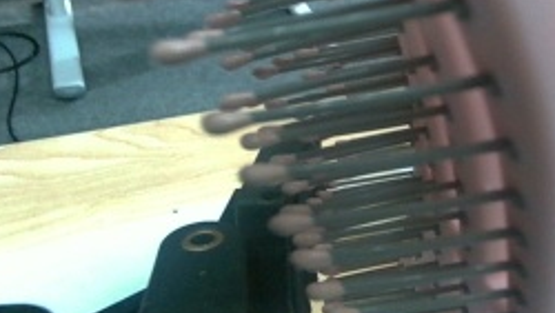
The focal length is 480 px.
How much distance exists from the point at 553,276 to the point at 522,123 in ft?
0.069

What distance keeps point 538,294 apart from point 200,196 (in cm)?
24.9

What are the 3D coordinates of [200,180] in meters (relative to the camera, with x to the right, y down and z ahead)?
(-0.045, 0.015, 0.304)

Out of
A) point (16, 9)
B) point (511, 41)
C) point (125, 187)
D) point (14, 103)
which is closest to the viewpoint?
point (511, 41)

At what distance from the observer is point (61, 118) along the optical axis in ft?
4.014

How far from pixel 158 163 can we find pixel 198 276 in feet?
0.824

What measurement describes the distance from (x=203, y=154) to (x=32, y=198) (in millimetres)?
96

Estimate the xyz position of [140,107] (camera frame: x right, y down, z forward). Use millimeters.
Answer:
(-336, -123, 1276)

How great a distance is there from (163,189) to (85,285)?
0.079m

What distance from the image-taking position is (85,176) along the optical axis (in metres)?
0.300

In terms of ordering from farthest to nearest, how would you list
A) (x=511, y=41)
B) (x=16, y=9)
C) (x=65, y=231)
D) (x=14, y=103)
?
(x=16, y=9), (x=14, y=103), (x=65, y=231), (x=511, y=41)

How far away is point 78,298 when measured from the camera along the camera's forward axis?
0.224 m

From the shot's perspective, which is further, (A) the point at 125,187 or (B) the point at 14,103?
(B) the point at 14,103

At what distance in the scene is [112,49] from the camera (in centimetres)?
144.1

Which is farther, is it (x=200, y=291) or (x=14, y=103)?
(x=14, y=103)

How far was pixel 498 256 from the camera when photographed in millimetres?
57

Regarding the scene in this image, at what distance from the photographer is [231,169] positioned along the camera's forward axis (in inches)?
12.23

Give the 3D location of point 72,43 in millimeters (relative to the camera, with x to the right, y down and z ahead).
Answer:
(-539, -303, 1375)

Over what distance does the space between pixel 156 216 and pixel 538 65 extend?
23.8 cm

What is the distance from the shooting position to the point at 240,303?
0.206ft

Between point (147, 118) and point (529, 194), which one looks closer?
point (529, 194)

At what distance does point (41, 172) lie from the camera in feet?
0.987

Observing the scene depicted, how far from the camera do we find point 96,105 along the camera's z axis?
126.9 cm
